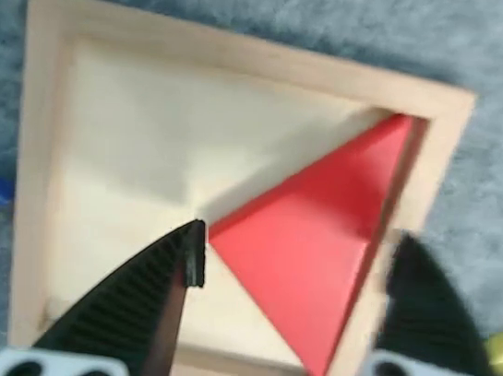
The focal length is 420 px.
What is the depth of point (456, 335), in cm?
8.0
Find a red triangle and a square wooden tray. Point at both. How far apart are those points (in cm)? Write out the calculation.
Red triangle: pixel (320, 229), depth ≈ 12.6 cm
Square wooden tray: pixel (233, 48), depth ≈ 11.0 cm
Difference across the image ≈ 5.7 cm
Depth difference = 12.6 - 11.0 = 1.6 cm
Total distance = √(difference across the image² + depth difference²) = √(5.7² + 1.6²) = 5.9 cm
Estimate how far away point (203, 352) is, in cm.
14.9
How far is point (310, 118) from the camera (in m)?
0.12
